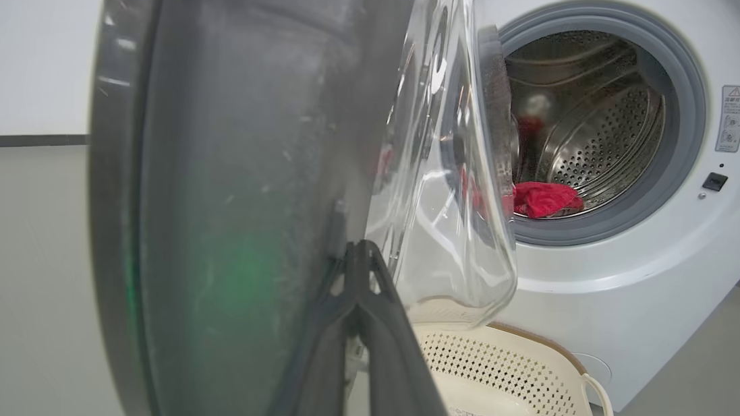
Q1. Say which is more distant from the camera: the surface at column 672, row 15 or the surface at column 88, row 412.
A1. The surface at column 88, row 412.

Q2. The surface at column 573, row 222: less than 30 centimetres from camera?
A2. No.

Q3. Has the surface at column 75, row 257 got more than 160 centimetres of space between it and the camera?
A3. No.

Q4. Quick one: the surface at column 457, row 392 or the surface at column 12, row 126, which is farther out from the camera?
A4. The surface at column 12, row 126.

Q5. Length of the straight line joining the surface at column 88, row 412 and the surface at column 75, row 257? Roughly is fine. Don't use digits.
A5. Forty-five centimetres.

